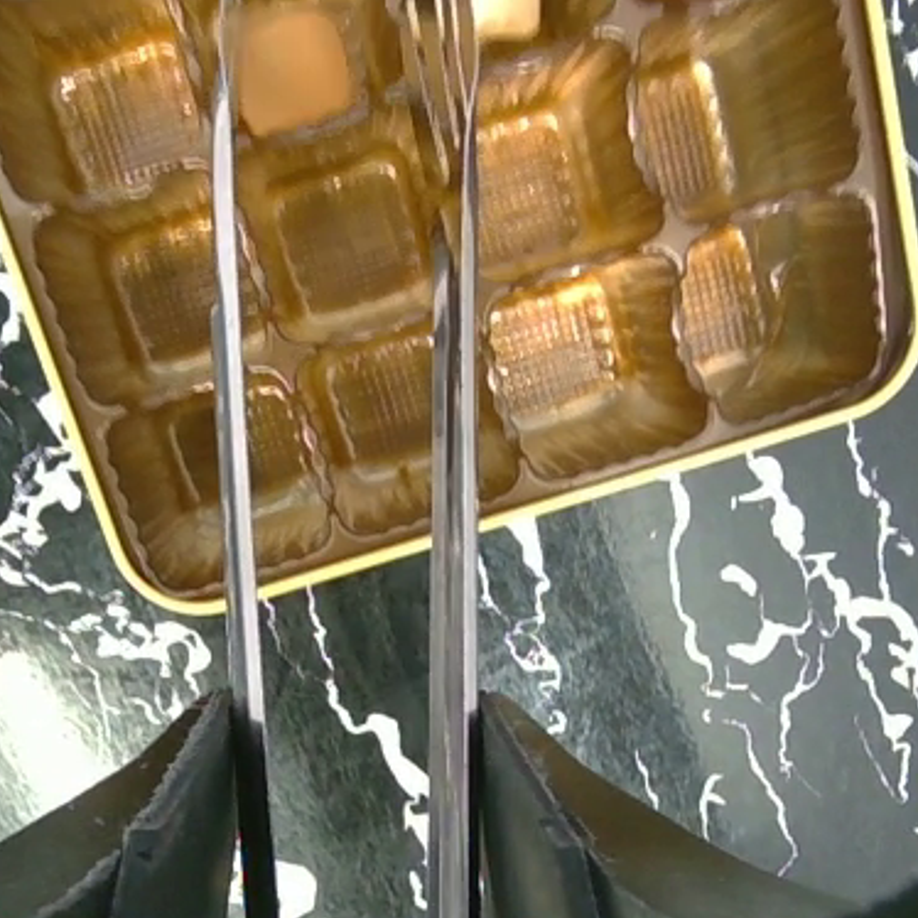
Question: Would moving the pale chocolate at <293, 77> left or right bring it to the horizontal centre of the image?
Answer: Right

Question: Find the golden box at <553, 497> in the image. Is the pale chocolate at <293, 77> to the right or left of it?
Answer: Left

Question: With respect to the picture, does the golden box at <553, 497> head down or up to reach the pale chocolate at <293, 77>?
Answer: Up

